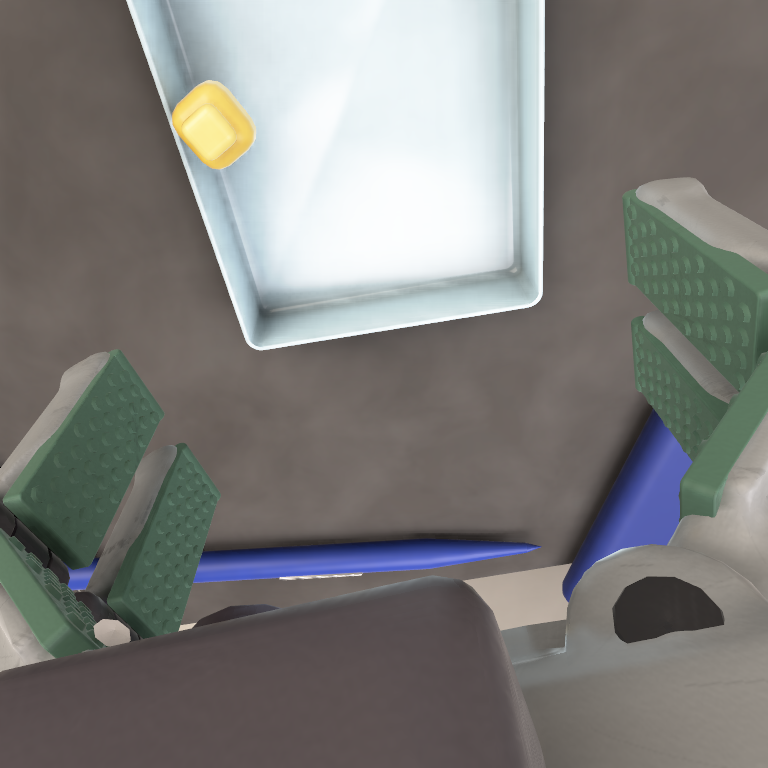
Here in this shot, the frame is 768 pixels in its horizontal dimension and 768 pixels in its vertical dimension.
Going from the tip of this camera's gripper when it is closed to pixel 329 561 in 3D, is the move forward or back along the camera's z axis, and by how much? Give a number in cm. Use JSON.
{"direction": "forward", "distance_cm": 20.0}

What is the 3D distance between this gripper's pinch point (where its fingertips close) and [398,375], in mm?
144

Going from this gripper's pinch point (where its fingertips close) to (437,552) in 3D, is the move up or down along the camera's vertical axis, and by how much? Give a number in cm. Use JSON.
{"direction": "down", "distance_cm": 10.4}

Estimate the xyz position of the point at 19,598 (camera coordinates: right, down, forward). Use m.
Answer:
(-0.047, 0.028, 0.074)

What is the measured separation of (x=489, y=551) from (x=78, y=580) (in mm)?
242

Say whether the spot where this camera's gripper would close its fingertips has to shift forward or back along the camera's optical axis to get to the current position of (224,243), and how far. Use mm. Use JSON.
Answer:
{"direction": "forward", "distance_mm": 79}

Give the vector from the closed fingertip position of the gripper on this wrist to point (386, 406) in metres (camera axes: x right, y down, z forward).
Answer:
(0.000, 0.016, 0.155)

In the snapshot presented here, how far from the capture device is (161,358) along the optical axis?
268mm

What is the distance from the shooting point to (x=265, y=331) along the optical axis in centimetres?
24.2

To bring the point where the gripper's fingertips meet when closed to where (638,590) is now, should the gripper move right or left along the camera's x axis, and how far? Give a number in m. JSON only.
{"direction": "right", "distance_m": 0.021}

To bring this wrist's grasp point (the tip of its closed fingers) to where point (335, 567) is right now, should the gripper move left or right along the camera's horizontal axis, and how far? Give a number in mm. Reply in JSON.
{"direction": "left", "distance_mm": 30}

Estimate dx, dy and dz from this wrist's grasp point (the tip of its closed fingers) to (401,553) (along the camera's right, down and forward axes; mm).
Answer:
(9, 104, 202)

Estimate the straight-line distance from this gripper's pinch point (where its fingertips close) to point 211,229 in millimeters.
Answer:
105

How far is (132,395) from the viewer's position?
0.13 meters

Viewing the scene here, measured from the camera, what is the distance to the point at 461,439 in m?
0.31

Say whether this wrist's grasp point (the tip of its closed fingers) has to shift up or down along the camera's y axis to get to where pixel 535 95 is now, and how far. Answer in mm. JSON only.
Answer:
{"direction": "up", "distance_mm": 90}

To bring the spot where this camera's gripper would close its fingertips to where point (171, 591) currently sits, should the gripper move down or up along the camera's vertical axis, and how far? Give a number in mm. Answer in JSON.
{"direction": "down", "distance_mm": 50}

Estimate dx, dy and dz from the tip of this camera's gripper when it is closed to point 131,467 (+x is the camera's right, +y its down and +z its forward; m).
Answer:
(-0.055, 0.022, -0.014)

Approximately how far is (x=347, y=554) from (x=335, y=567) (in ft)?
0.03
